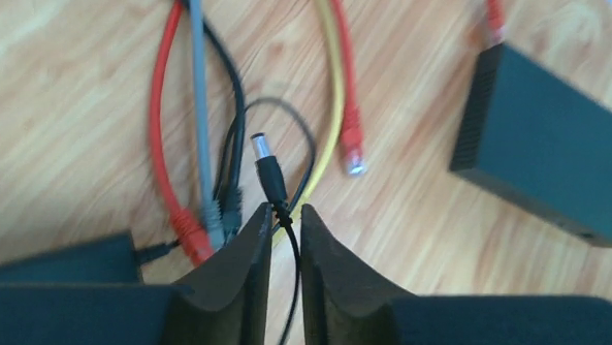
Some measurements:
The remaining forward travel before the fingers are even with the matte black switch box located at [535, 140] is 11.3 centimetres.
Centering the tool tip on the matte black switch box located at [535, 140] calls for a sideways translation of 17.5 centimetres right.
